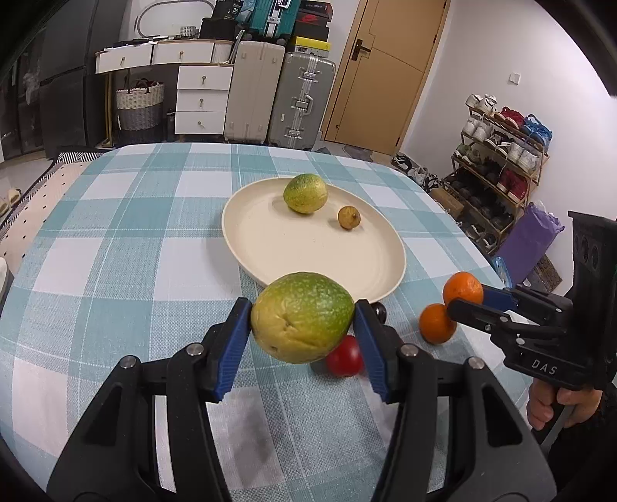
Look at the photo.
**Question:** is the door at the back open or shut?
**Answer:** shut

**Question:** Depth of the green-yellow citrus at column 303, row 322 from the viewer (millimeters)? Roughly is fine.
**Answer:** 98

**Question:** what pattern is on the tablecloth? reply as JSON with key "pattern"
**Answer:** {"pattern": "checked"}

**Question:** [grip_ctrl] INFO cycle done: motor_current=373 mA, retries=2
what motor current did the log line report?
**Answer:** The log line reported a motor current of 373 mA.

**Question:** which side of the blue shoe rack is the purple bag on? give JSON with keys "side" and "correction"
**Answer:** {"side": "right", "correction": "the rack is brown with dark metal, not blue"}

